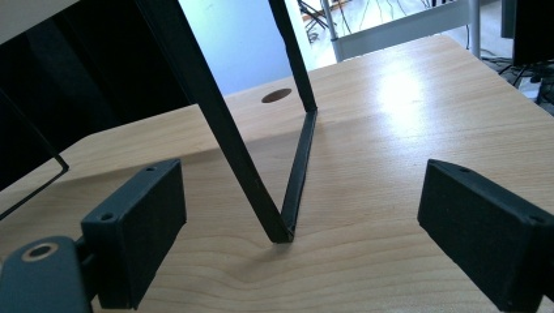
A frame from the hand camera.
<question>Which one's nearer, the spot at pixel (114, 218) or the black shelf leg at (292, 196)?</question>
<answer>the spot at pixel (114, 218)</answer>
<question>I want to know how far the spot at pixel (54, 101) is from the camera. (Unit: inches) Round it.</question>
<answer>54 inches</answer>
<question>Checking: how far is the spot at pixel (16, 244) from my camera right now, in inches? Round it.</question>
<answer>13 inches</answer>
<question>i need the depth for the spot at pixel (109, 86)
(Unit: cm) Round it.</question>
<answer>149 centimeters</answer>
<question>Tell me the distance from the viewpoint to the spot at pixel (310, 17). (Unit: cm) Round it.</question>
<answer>323 centimeters</answer>
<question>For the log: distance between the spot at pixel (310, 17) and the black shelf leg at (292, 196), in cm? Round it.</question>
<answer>344 centimeters</answer>
